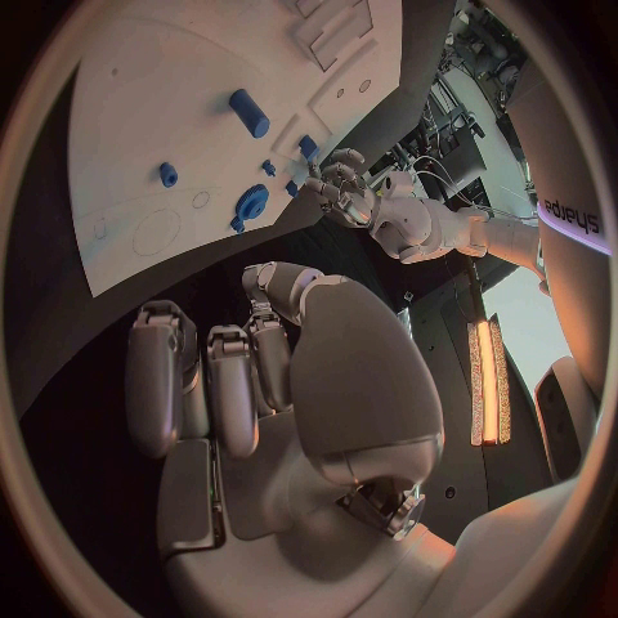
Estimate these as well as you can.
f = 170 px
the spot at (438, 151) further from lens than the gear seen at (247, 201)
yes
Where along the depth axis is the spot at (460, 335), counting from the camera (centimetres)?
roughly 147.9 cm
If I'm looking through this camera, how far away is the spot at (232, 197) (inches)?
roughly 8.7 in
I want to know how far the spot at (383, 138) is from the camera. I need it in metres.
roughly 0.395 m
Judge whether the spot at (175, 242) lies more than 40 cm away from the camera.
no
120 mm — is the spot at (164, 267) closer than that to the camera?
no
